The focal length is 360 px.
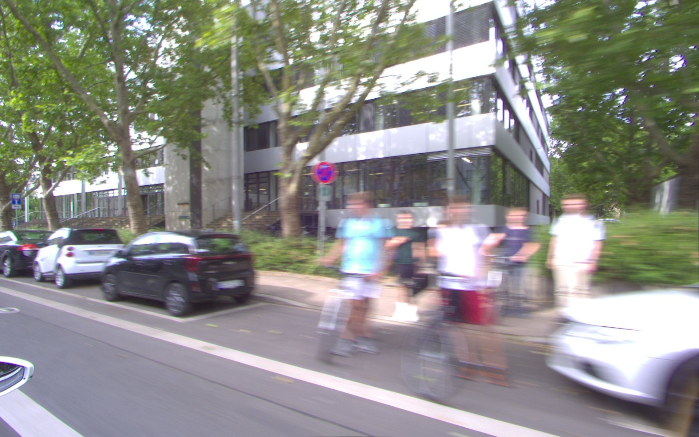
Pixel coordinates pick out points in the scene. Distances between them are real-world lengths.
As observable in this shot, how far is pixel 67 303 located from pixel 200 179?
63.4ft

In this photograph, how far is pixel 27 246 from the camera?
1077 cm

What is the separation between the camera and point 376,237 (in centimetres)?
445

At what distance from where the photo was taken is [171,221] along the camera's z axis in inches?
1064

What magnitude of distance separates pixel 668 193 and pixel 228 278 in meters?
28.9

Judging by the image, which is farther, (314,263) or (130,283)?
(314,263)

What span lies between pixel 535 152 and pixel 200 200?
112ft

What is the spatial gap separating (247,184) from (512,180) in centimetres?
2064

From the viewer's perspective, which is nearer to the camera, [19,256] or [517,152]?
[19,256]

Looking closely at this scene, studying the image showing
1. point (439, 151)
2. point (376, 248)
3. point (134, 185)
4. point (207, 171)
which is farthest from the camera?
point (207, 171)

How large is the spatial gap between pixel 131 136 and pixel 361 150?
1316 cm

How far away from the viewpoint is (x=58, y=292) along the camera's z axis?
27.2 feet

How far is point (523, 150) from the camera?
3057 cm

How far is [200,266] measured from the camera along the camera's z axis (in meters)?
6.27

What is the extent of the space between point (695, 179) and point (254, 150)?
26531 mm

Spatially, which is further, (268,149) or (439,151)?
(268,149)

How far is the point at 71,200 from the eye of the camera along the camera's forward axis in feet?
159

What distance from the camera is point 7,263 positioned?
37.0ft

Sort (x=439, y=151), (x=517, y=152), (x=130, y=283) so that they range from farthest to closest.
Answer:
(x=517, y=152) → (x=439, y=151) → (x=130, y=283)

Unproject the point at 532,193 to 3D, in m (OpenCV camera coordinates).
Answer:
(18.61, -3.12, 36.45)

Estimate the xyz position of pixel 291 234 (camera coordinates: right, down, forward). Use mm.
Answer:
(-1818, 268, 11086)

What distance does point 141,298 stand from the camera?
779 cm

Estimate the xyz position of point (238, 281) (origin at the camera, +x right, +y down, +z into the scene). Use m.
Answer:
(-2.12, 1.03, 6.80)
